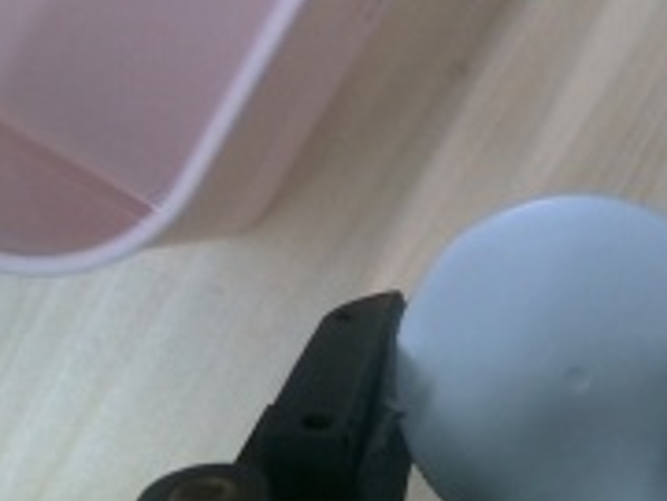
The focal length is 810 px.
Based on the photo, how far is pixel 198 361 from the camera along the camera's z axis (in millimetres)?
256

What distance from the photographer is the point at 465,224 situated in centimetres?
25.2

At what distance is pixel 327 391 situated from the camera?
0.08m

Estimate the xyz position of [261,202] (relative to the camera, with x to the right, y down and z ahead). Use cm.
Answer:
(-1.9, -1.3, 23.8)

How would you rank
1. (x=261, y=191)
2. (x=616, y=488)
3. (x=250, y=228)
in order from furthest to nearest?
(x=250, y=228) → (x=261, y=191) → (x=616, y=488)

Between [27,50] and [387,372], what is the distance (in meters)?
0.20

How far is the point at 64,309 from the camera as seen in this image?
0.26 m

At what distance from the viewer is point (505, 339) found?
0.09m

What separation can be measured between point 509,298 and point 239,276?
17.4cm

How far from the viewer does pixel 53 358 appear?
257mm

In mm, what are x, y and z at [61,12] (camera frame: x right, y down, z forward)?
(-76, -67, 254)

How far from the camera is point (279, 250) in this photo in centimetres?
25.4

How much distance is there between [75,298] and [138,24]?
0.271 feet

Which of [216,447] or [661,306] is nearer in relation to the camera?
[661,306]

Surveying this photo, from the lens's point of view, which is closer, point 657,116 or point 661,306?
point 661,306

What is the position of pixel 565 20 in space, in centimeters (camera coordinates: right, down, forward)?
(7.3, -7.3, 25.0)

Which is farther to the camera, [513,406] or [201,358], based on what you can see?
[201,358]

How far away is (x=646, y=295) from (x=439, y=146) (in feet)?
0.56

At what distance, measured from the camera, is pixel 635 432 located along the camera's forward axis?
0.271 ft

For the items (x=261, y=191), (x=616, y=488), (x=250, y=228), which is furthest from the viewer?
(x=250, y=228)

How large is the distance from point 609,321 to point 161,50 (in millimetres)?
198

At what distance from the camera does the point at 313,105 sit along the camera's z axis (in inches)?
9.41
